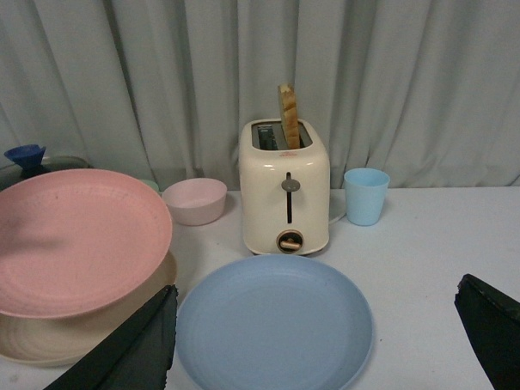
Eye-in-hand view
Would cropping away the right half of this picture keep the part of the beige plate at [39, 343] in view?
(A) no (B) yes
B
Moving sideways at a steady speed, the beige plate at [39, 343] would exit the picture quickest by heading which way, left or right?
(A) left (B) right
A
